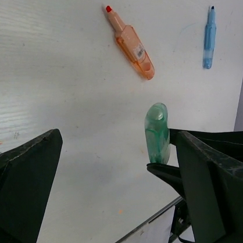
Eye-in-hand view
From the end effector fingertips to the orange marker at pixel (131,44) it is 6 in.
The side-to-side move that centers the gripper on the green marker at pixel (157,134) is 1 in right.
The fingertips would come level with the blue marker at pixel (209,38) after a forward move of 12 in.
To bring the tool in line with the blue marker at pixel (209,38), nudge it right.
